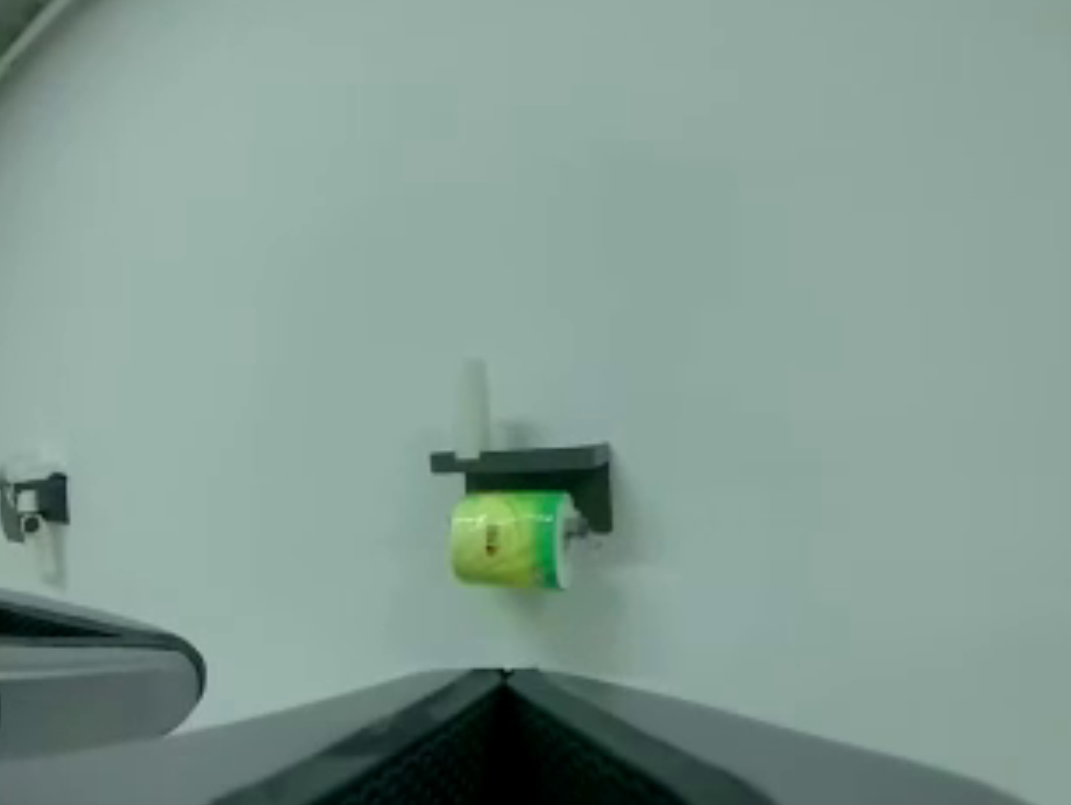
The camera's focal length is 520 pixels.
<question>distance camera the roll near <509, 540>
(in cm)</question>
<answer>47.7 cm from the camera.</answer>
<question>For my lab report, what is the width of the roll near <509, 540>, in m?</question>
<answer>I'd put it at 0.117 m.</answer>
